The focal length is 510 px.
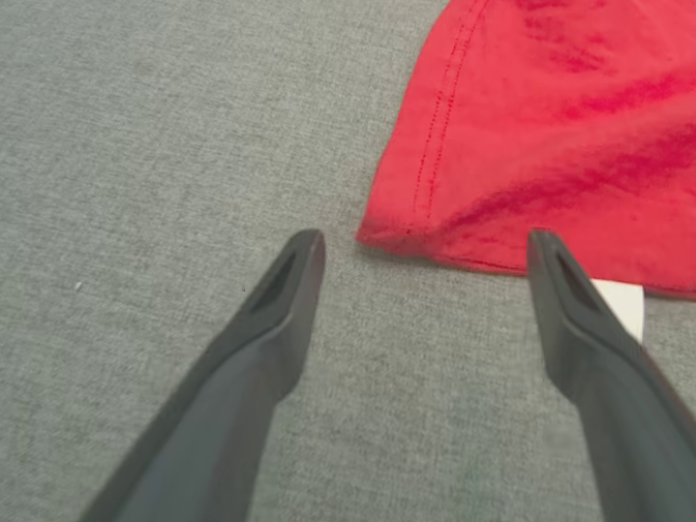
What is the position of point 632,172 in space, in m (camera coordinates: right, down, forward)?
(0.095, -0.029, 0.156)

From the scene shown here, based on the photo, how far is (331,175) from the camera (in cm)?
16.6

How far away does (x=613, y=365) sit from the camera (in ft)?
0.225

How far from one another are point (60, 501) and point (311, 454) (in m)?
0.059

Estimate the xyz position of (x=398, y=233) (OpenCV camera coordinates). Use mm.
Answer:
(14, -8, 139)

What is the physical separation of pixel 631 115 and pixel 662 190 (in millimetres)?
29

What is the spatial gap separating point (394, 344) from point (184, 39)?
0.482ft

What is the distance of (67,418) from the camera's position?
136mm

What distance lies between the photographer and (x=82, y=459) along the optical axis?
5.19 inches

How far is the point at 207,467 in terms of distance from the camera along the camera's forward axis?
0.070 m

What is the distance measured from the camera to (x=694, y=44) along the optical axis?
209 mm

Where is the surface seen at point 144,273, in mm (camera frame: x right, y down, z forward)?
(-57, 3, 150)

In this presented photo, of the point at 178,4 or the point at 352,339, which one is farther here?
the point at 178,4

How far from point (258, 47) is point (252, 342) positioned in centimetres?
15.3

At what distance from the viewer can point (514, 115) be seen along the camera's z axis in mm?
179

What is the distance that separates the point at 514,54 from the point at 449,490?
0.165m

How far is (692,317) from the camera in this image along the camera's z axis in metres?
0.143

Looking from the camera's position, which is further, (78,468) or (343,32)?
(343,32)

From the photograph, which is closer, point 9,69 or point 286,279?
point 286,279

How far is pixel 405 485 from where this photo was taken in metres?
0.128

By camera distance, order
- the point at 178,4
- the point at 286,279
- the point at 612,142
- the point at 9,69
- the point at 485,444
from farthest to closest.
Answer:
the point at 178,4, the point at 9,69, the point at 612,142, the point at 485,444, the point at 286,279

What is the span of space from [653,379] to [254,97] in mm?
159

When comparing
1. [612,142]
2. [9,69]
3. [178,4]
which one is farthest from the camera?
[178,4]
